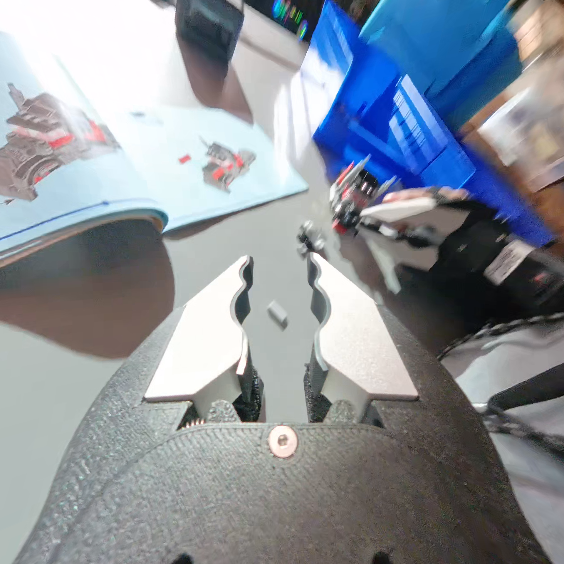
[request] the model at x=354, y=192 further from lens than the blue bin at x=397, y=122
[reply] no
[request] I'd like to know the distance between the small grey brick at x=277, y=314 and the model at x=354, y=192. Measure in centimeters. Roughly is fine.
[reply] 18 centimeters
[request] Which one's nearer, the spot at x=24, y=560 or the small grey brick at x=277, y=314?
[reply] the spot at x=24, y=560
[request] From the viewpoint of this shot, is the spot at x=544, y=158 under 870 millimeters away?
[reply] no
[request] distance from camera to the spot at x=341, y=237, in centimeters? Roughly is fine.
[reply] 29 centimeters
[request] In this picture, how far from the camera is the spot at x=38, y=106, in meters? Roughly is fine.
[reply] 0.13 meters
